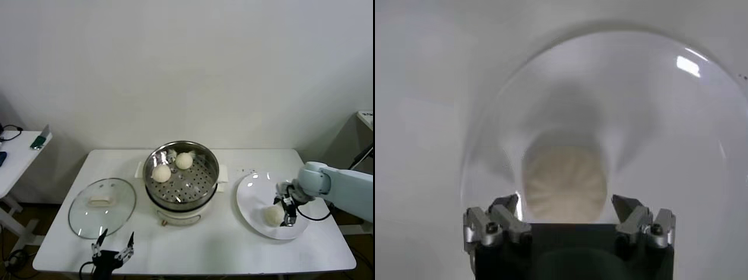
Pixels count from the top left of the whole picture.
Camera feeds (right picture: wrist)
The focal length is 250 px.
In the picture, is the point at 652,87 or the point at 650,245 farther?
the point at 652,87

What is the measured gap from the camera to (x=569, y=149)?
0.826 feet

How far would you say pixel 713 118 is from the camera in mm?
268

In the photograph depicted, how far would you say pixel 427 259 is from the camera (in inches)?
9.71

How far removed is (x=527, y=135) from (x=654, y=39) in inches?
6.08

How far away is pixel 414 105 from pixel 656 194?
0.265m

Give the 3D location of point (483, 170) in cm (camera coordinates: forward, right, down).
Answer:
(23.7, -7.5, 2.8)

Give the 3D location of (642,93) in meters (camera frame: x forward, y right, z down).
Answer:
(0.264, 0.084, -0.048)

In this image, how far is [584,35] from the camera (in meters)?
0.241

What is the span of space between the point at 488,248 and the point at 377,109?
0.650 feet

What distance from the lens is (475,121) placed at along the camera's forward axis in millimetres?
253

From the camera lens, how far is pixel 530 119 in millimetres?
248

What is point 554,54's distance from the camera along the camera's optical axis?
0.239 metres

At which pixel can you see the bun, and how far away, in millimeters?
[562, 182], 263 millimeters

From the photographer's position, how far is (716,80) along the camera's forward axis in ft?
0.849

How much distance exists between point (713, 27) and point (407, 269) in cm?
41.1
